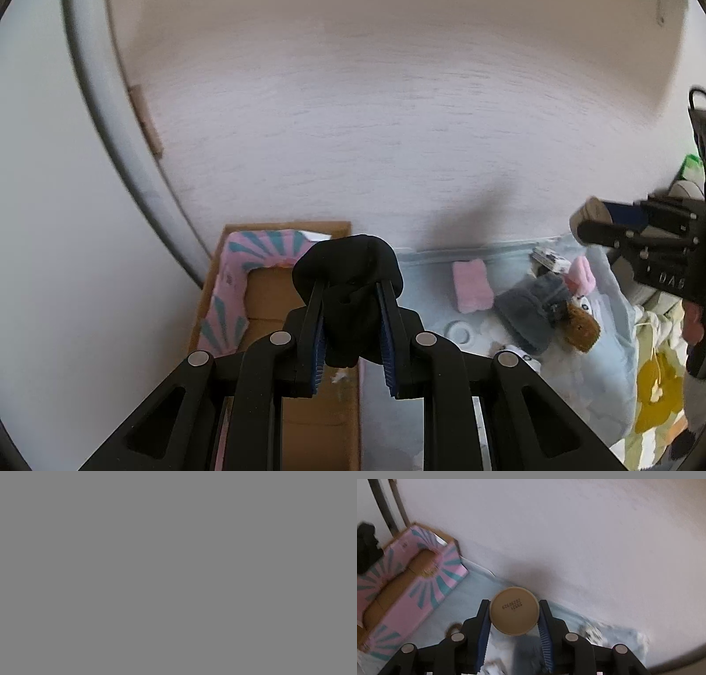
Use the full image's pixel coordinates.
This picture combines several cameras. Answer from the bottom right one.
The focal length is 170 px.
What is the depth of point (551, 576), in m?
0.276
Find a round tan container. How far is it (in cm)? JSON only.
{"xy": [514, 611], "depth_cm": 11.2}
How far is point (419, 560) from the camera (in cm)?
41.2
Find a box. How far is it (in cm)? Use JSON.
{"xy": [403, 583], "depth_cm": 37.1}
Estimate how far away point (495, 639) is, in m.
0.288
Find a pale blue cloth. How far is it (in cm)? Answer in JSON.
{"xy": [472, 594], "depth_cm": 35.2}
